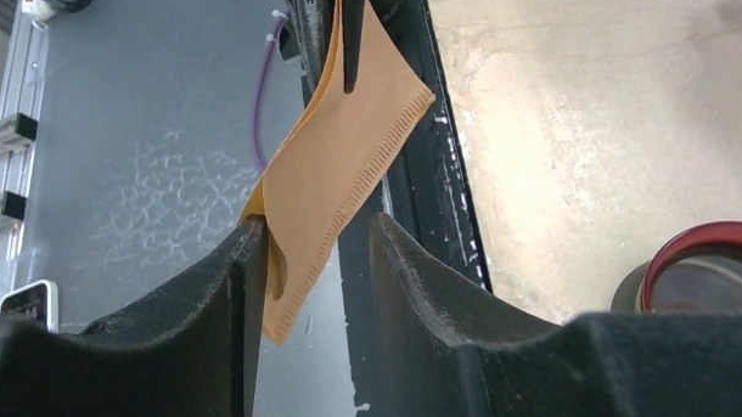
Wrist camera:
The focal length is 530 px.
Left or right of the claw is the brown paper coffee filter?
right

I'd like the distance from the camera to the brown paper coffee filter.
18.1 cm

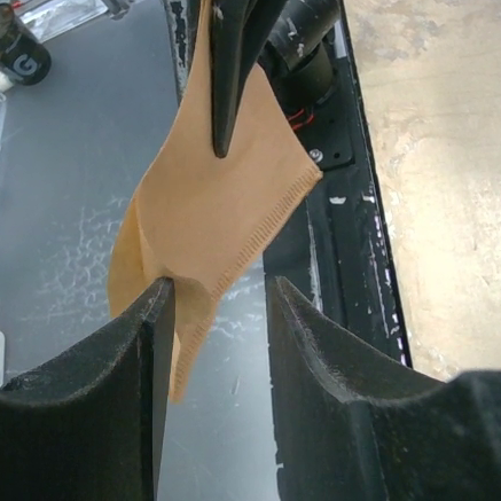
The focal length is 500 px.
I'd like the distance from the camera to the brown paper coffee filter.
15.9 cm

